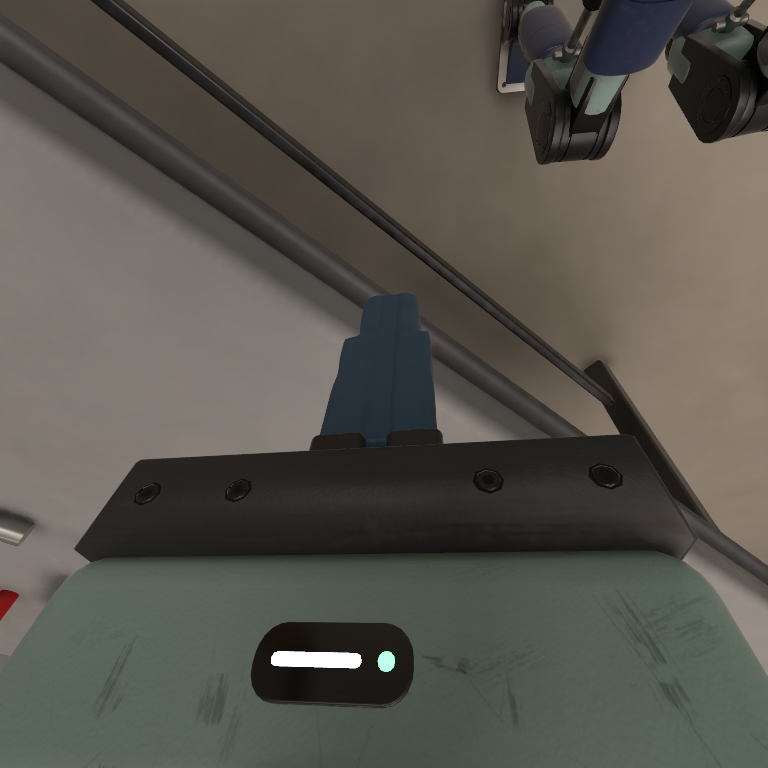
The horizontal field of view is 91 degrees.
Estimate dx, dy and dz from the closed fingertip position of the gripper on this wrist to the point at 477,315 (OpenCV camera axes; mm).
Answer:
(271, -178, 953)

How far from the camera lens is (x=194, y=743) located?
1.56 inches

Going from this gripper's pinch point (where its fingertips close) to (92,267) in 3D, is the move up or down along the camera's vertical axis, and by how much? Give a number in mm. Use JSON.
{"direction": "up", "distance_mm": 43}

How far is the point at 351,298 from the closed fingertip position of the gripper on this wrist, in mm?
129

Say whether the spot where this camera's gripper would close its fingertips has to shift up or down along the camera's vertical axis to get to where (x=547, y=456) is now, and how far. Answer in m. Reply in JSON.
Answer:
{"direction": "down", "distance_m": 0.036}

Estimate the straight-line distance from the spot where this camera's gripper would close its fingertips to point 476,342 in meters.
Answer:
1.056

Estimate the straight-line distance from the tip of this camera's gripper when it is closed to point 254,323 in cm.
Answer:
11.6

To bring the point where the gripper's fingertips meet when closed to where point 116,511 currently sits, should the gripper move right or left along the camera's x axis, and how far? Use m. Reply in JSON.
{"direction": "left", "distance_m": 0.052}

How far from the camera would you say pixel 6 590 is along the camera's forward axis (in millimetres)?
538

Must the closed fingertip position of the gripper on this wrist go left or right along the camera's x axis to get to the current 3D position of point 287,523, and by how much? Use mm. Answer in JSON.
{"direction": "left", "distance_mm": 20}

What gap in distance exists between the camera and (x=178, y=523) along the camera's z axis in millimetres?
63

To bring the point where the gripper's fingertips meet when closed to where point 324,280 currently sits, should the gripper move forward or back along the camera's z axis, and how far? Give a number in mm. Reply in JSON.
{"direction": "forward", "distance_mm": 112}

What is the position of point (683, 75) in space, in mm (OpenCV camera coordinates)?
(407, -419, 509)

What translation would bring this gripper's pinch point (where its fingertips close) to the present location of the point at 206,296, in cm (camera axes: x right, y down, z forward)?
(-10.9, -2.8, 6.9)

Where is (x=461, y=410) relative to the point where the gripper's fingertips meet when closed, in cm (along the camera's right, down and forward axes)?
(5.2, 4.3, 12.0)

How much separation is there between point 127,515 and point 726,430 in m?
1.796

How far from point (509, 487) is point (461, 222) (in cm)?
99.6

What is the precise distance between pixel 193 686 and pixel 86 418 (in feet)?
1.080

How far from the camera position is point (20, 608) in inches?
23.02

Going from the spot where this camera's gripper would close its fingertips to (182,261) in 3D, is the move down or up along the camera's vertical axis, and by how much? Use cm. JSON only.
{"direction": "up", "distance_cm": 4.4}
